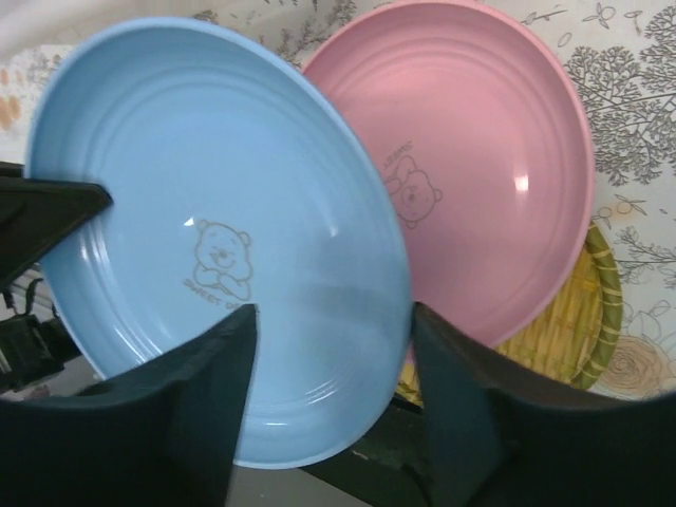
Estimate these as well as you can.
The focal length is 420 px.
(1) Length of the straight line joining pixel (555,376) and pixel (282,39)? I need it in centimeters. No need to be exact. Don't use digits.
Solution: twenty-nine centimetres
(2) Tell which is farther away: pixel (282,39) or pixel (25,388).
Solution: pixel (25,388)
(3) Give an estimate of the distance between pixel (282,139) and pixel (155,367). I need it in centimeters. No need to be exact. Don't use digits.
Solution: ten centimetres
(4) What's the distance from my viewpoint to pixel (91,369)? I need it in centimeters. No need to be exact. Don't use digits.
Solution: sixty-five centimetres
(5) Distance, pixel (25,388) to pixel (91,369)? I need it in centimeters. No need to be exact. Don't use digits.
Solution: sixteen centimetres
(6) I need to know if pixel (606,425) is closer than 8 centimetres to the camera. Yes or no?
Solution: yes
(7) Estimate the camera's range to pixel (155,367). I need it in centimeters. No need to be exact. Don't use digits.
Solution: nine centimetres
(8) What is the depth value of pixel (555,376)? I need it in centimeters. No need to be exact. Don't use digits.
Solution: twenty-five centimetres
